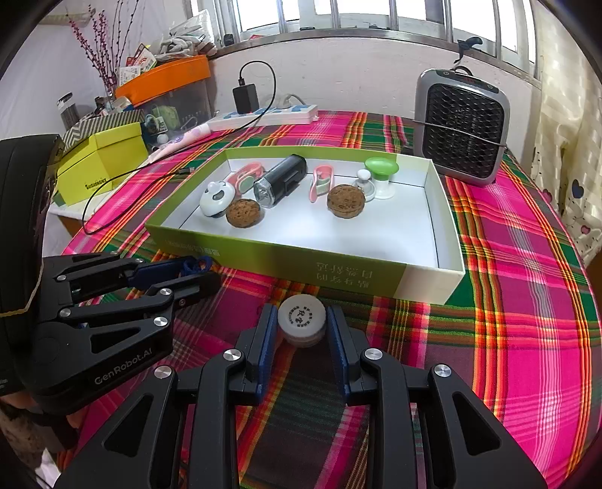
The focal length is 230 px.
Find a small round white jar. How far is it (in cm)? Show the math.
Pixel: (302, 318)
Opposite edges: (301, 293), (301, 347)
Span in pixels = 347 - 293 = 54 px
Real span ~ 3.0 cm
Distance from the camera = focal length * real span / span in pixels = 230 * 3.0 / 54 = 12.8 cm
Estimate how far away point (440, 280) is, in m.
0.114
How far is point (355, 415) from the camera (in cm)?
9.6
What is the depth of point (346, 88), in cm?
46.0
